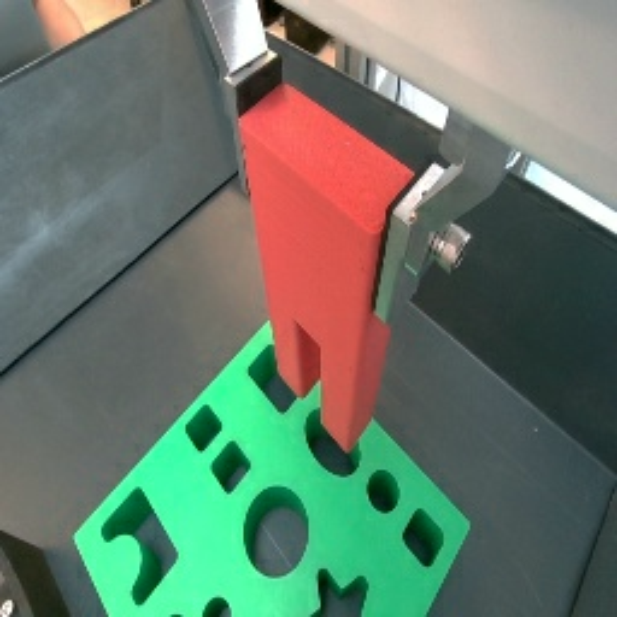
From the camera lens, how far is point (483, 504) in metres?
0.351

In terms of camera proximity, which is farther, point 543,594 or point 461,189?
point 543,594

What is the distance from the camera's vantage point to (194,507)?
1.023 ft

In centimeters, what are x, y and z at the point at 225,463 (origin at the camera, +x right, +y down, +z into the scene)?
(-7.1, 10.8, 34.8)

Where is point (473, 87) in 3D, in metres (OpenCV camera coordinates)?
(0.033, -0.031, 0.071)

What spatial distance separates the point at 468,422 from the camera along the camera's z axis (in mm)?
387

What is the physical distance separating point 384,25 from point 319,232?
0.055m

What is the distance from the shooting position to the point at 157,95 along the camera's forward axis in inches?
20.08

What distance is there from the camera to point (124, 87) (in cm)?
48.8

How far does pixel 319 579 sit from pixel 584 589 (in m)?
0.220

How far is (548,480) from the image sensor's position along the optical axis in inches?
14.12

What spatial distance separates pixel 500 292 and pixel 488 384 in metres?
0.084

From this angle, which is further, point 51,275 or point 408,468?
point 51,275

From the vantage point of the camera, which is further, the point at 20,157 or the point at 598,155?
the point at 20,157

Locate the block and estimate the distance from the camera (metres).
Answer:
[314,266], 0.138 metres

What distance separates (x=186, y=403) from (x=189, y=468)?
0.088m

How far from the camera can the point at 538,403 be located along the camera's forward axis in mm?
387

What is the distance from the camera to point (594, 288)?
304mm
